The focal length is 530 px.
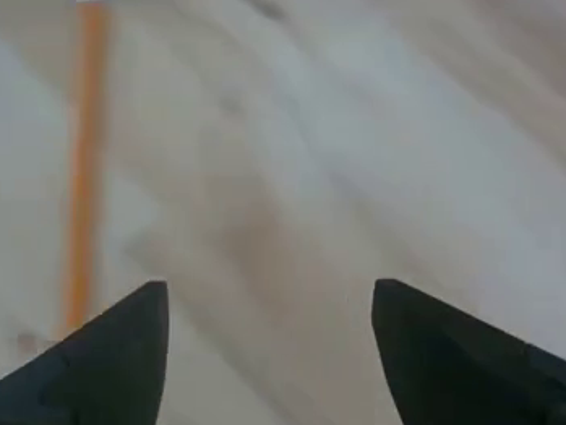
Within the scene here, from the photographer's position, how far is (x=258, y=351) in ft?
0.621

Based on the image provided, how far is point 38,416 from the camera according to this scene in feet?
0.177

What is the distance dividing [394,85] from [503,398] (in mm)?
142

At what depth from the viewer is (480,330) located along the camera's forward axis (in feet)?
0.277

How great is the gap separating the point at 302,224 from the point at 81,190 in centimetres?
8.3

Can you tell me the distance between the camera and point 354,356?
0.189 m

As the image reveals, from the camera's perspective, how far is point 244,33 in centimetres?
19.3

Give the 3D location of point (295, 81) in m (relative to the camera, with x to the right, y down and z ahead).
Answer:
(0.004, -0.047, 0.193)

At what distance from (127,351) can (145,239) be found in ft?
0.393

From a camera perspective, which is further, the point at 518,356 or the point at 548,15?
the point at 548,15

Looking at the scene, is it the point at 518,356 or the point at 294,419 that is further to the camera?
the point at 294,419

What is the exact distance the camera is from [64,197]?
0.190 metres

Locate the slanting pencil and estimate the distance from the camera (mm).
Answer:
(85, 156), 191 mm

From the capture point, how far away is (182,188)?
19.1 centimetres

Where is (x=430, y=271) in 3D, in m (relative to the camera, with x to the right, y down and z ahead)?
(0.051, 0.021, 0.191)

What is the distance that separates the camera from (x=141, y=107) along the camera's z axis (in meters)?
0.192

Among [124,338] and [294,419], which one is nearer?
[124,338]

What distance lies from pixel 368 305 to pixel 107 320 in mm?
123
